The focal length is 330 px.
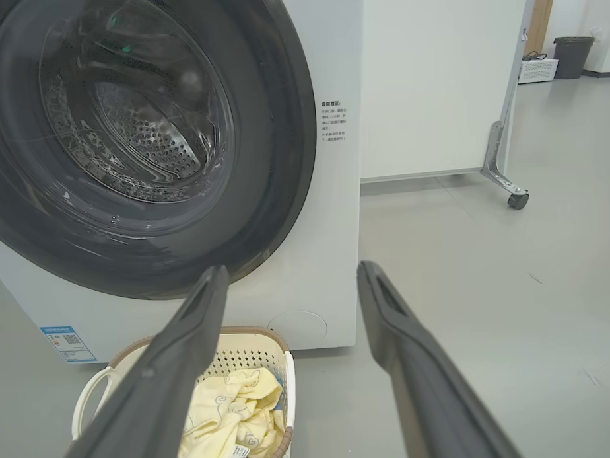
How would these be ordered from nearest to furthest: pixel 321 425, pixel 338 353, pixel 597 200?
pixel 321 425, pixel 338 353, pixel 597 200

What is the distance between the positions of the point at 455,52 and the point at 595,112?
1.472 metres

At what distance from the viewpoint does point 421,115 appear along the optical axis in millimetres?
1035

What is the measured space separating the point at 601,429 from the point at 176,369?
69.4cm

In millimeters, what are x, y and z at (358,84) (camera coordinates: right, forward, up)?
(61, 372, 161)

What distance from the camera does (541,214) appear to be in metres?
1.002

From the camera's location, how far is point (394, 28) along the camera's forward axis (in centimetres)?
89.7

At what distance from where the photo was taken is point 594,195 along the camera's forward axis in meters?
1.074

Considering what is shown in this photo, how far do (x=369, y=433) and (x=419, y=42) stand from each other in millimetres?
960

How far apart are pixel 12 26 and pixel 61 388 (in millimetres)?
621

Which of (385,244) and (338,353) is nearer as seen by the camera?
(338,353)

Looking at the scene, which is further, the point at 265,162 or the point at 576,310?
the point at 576,310

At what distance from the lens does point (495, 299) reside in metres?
0.734

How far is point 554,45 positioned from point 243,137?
3347mm

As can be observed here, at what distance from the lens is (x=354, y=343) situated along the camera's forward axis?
622 mm

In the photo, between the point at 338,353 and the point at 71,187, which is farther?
the point at 338,353

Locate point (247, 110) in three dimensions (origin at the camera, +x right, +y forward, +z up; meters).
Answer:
(-0.063, 0.361, 0.131)

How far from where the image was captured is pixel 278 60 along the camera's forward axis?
0.318 meters

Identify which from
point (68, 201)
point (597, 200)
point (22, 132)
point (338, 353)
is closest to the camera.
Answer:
point (22, 132)

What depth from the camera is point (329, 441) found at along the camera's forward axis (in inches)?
19.98

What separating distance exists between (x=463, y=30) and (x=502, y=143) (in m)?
0.408

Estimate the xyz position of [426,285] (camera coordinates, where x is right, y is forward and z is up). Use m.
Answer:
(0.288, 0.784, -0.133)

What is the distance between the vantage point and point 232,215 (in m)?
0.427
